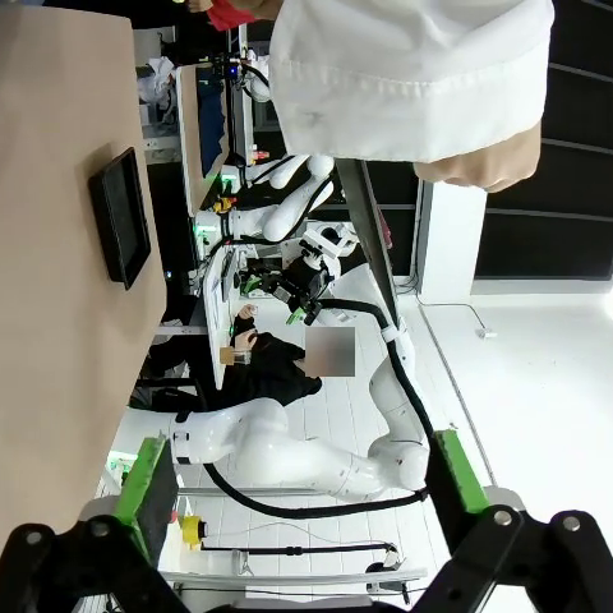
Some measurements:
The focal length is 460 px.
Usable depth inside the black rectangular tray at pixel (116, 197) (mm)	18 millimetres
